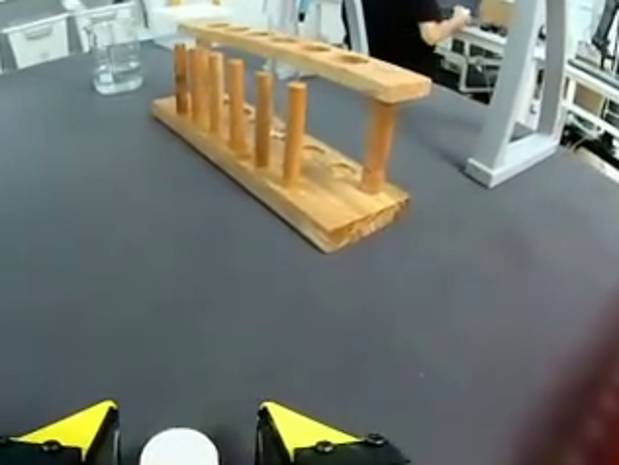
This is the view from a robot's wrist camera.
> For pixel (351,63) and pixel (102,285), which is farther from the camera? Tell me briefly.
The more distant is pixel (351,63).
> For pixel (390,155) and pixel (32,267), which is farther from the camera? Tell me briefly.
The more distant is pixel (390,155).
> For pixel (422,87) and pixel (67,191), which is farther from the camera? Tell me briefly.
The more distant is pixel (67,191).
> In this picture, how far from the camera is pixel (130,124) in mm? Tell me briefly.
About 338 millimetres.
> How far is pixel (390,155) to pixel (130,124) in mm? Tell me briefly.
They're about 226 millimetres apart.
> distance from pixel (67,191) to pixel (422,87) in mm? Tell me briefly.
approx 229 millimetres
